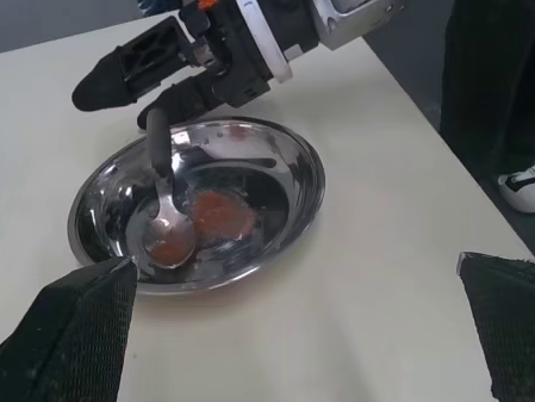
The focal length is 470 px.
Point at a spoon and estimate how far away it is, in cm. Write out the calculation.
Pixel: (169, 237)
Opposite edges: (169, 128), (169, 268)
Size in the image = 268 - 128 = 140 px
Real size ≈ 7.4 cm
Depth = focal length × real size / size in the image = 470 × 7.4 / 140 = 24.8 cm
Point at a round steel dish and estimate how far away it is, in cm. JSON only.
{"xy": [249, 159], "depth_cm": 28.6}
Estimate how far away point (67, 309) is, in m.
0.070
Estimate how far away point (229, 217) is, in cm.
26.3
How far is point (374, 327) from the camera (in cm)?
20.2
